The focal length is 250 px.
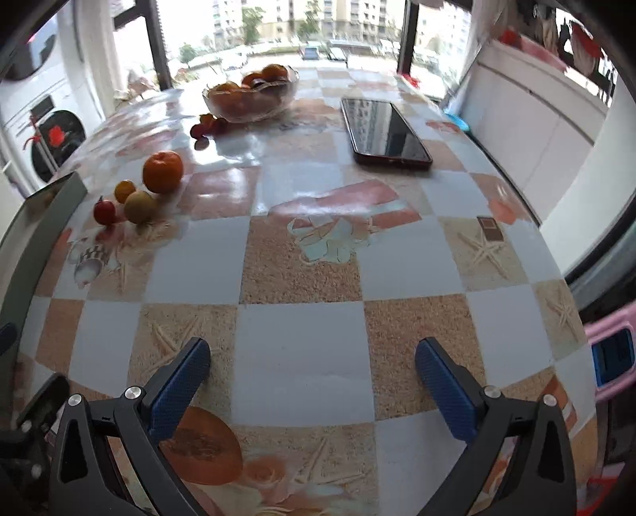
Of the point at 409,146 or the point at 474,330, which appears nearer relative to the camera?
the point at 474,330

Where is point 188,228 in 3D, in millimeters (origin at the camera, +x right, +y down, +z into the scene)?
(-86, -30, 154)

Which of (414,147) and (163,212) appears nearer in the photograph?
(163,212)

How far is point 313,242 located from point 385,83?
16.62 inches

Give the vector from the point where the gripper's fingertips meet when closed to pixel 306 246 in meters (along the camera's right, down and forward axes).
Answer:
(-0.004, -0.051, 0.016)

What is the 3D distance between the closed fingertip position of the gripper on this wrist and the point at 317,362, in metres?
0.021

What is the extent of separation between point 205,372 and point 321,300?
7.0 centimetres

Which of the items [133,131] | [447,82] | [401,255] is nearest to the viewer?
[401,255]

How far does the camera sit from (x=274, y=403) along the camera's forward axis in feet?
0.324

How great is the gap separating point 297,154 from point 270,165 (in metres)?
0.028

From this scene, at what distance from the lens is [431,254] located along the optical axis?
0.463 ft

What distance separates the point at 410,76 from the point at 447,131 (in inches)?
59.19

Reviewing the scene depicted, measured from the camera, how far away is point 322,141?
0.213m

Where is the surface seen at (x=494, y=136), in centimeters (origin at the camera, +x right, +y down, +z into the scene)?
(115.6, -85.0, 103.8)

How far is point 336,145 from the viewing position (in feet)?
0.686

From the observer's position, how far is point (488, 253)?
0.141 m

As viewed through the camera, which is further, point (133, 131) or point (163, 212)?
point (133, 131)

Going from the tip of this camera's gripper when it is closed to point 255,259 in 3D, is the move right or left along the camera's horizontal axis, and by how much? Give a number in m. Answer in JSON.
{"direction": "left", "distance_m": 0.033}

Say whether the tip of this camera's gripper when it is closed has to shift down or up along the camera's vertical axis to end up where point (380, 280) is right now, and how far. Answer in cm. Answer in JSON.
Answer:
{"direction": "up", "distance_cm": 3.2}

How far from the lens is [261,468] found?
81 mm

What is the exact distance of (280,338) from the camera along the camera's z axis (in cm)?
11.5

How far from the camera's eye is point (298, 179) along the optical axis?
0.589ft

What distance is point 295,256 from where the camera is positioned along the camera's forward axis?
14.1cm

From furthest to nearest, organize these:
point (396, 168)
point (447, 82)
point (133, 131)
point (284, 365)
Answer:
point (447, 82) > point (133, 131) > point (396, 168) > point (284, 365)

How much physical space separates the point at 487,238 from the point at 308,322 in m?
0.146

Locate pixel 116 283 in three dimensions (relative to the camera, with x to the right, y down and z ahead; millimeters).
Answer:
(-136, 8, 131)

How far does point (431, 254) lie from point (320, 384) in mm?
103
